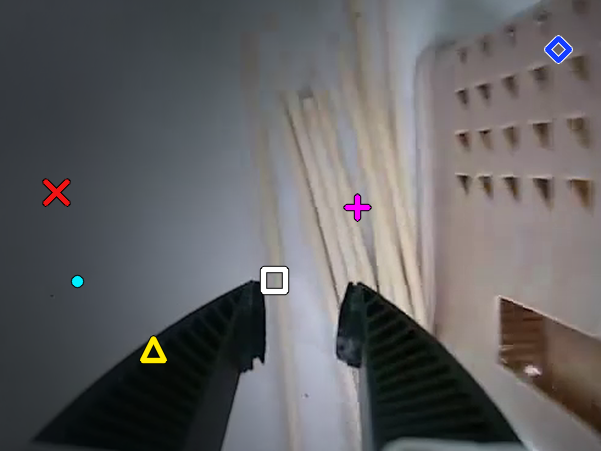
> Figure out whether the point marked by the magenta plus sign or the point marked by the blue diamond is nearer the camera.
the point marked by the blue diamond
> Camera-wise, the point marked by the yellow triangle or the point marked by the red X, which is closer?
the point marked by the yellow triangle
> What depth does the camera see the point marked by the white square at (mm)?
about 238 mm
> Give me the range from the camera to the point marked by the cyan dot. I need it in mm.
about 220 mm
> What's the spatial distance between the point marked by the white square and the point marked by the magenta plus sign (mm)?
about 48 mm
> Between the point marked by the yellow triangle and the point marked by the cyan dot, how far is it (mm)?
about 128 mm
